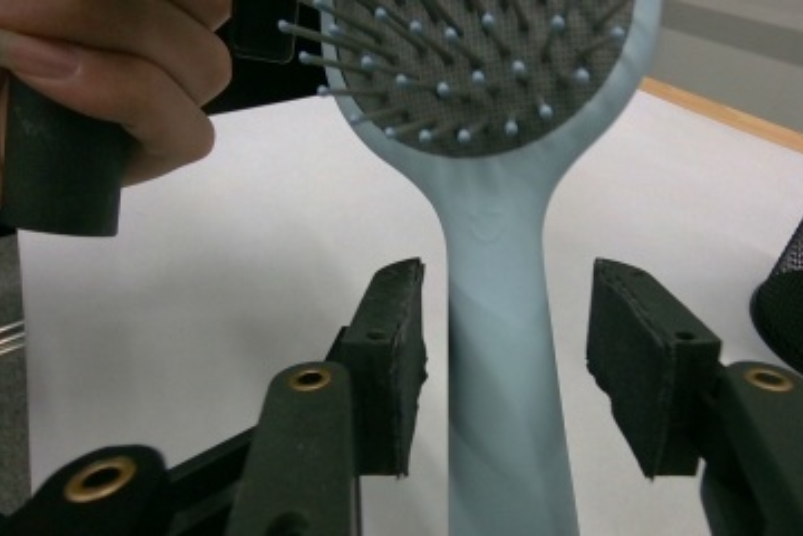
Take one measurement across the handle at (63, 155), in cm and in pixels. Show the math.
True size ≈ 3.0 cm
Opposite edges: (53, 230), (70, 111)
Apparent size = √((70 − 53)² + (230 − 111)²) = 120 px
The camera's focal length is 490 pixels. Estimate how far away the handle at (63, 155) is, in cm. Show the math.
Distance = focal length × true size ÷ apparent size = 490 × 3.0 ÷ 120 = 12.2 cm
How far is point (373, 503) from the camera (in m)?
0.167
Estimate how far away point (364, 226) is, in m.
0.291
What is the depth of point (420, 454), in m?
0.182
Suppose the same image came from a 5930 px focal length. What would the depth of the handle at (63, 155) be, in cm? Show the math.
Distance = focal length × true size ÷ apparent size = 5930 × 3.0 ÷ 120 = 148.2 cm
